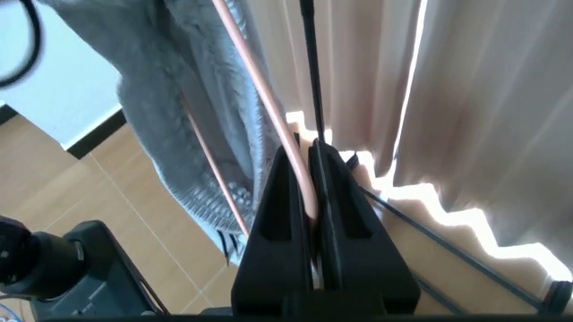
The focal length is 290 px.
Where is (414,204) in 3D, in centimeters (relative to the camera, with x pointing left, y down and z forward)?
(-45.6, 15.0, 102.2)

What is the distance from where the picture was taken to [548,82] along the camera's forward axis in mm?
515

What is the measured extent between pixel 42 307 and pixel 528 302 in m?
1.138

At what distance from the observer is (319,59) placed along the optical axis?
86.6 centimetres

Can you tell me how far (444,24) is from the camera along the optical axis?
53.9 centimetres

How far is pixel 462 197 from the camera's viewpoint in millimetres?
925

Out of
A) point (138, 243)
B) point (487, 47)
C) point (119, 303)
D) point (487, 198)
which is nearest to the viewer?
point (119, 303)

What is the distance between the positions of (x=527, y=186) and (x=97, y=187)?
1720mm

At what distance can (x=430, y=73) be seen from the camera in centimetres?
64.9

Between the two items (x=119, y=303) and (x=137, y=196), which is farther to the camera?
(x=137, y=196)

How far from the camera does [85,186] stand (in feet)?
4.806

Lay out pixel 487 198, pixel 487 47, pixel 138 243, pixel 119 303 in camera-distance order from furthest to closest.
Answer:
pixel 138 243 > pixel 487 198 > pixel 487 47 > pixel 119 303

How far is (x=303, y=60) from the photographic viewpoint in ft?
2.877

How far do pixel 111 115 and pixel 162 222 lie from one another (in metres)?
0.757

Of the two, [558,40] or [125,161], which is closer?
[558,40]

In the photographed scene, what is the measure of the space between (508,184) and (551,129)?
244mm

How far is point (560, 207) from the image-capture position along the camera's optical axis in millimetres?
739

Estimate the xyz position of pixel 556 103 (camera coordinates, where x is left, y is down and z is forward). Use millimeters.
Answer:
(-509, -110, 538)

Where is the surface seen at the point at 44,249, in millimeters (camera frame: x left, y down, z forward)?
(331, 120, 395)

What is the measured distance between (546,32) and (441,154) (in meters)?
0.432

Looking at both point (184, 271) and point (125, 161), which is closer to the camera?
point (184, 271)

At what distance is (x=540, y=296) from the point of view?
2.678ft

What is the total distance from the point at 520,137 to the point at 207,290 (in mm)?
1049
